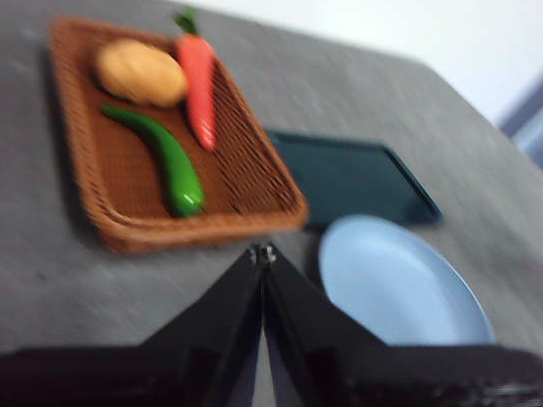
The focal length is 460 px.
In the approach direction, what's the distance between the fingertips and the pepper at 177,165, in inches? 10.6 inches
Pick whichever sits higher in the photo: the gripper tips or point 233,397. the gripper tips
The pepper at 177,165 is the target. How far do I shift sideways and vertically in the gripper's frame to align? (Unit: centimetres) left 7.6 centimetres, down 7.2 centimetres
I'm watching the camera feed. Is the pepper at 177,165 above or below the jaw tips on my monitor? above
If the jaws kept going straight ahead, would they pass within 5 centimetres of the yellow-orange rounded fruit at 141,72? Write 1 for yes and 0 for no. 0
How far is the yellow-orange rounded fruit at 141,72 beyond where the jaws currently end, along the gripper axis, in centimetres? 35.6 centimetres
